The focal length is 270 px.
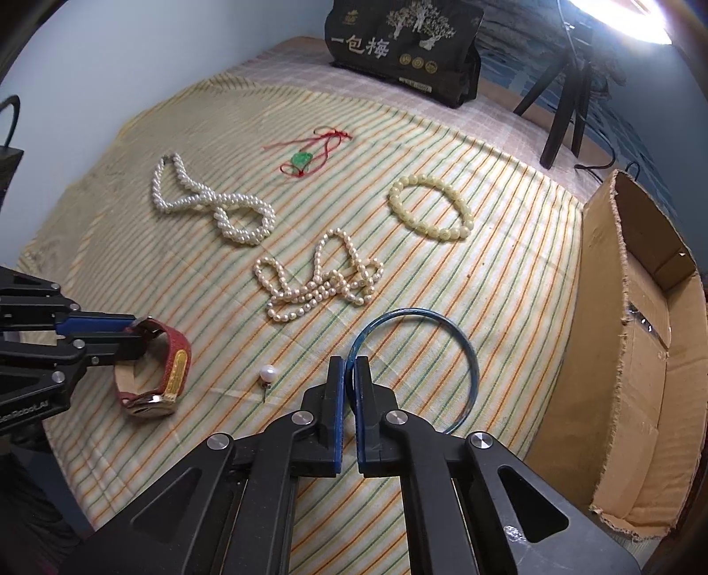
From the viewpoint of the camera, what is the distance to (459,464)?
62 millimetres

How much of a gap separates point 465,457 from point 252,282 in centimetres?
13.9

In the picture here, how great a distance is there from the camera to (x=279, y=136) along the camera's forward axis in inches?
8.55

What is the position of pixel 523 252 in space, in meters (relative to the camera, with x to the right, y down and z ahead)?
(0.122, -0.029, 0.160)

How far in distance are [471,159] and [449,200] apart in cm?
6.3

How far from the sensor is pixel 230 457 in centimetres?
6.0

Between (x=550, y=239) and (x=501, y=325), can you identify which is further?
(x=550, y=239)

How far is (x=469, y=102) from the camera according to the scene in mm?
266

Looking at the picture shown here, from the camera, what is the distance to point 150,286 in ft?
0.511

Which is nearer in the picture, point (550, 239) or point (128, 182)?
point (550, 239)

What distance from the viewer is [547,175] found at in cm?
20.6

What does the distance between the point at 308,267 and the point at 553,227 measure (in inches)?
7.61

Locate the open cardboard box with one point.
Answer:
(641, 354)

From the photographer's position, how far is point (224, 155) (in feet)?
0.683

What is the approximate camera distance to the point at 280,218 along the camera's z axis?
0.572ft

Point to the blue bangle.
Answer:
[460,340]

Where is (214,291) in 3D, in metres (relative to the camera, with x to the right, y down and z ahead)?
(-0.082, -0.001, 0.152)

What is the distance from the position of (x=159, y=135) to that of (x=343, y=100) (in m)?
0.235

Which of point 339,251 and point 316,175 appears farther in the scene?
point 316,175
